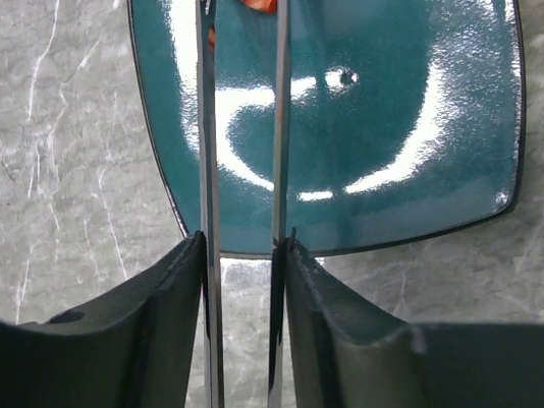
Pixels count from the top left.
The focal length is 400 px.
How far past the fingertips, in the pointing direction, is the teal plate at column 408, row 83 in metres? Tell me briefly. Still 0.081m.
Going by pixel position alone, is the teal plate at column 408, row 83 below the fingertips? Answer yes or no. No.
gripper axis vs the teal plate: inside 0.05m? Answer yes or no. no
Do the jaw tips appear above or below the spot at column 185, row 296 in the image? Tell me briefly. In the image, the jaw tips are above the spot at column 185, row 296.
